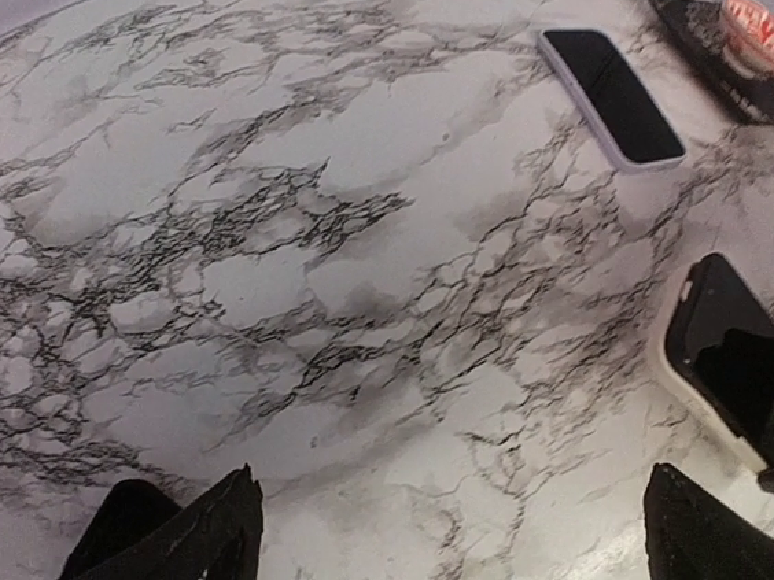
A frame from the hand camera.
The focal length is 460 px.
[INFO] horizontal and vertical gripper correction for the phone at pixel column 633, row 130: right 0.138 m / up 0.042 m
